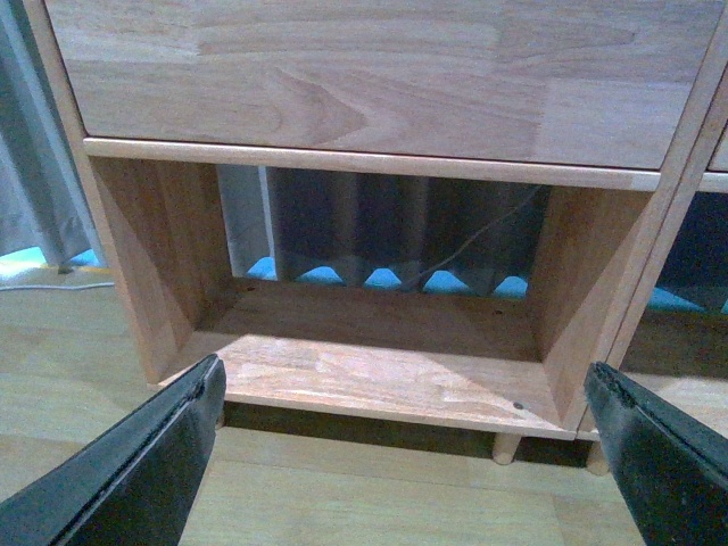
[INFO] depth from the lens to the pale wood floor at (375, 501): 62.4 centimetres
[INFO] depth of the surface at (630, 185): 39.2 centimetres
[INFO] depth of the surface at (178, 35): 37.4 centimetres
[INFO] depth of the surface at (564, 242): 60.5 centimetres
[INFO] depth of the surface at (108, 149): 44.1 centimetres
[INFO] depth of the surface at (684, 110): 35.7 centimetres
